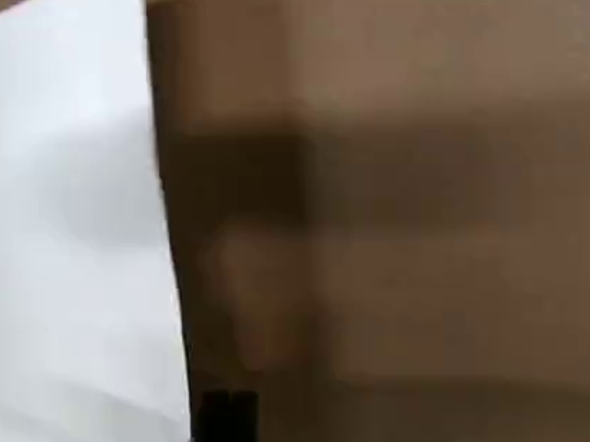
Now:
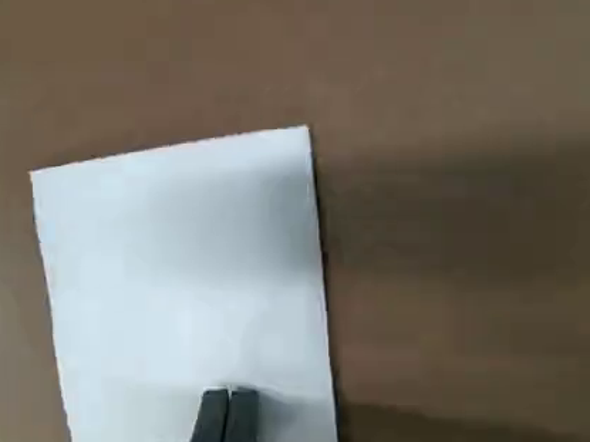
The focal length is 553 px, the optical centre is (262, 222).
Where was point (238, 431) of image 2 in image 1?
on the gripper
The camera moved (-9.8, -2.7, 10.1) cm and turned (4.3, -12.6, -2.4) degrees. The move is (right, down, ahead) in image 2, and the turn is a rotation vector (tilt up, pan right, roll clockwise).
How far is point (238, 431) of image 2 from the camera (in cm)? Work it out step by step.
Match in image 1: it moves with the camera, so can't triangulate
Estimated depth ≈ 12.6 cm
